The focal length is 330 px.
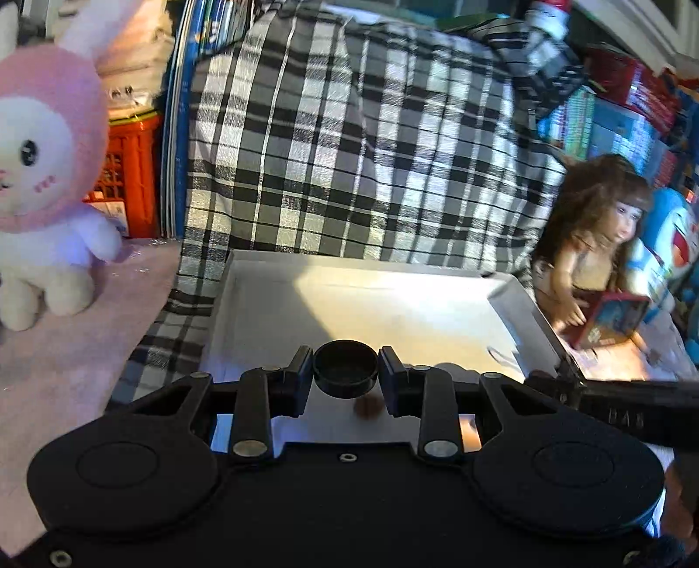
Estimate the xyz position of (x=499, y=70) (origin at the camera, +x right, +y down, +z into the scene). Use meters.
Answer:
(0.161, -0.216, 0.268)

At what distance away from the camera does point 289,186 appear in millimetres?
273

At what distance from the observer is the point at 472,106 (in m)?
0.281

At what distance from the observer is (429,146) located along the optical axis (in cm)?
29.0

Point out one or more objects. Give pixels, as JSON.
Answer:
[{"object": "black cap", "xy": [345, 368]}, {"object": "pink rabbit plush", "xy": [44, 174]}]

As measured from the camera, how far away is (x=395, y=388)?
10.0cm

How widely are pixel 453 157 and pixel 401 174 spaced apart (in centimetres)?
5.8

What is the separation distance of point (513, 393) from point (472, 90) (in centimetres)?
30.4

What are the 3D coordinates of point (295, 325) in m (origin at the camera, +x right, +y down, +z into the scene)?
(-0.041, 0.040, 0.256)

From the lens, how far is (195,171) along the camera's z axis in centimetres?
25.1

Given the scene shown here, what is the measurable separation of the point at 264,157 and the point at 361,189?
89 mm

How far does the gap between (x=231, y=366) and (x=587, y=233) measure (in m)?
0.414

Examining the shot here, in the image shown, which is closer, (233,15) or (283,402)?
(283,402)

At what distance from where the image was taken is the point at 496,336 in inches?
11.68

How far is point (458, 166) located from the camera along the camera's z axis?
0.984ft

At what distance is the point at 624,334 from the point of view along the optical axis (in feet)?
1.074

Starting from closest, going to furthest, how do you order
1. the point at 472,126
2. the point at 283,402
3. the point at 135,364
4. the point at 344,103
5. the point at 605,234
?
1. the point at 283,402
2. the point at 135,364
3. the point at 344,103
4. the point at 472,126
5. the point at 605,234

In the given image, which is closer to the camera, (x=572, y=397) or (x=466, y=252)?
(x=572, y=397)
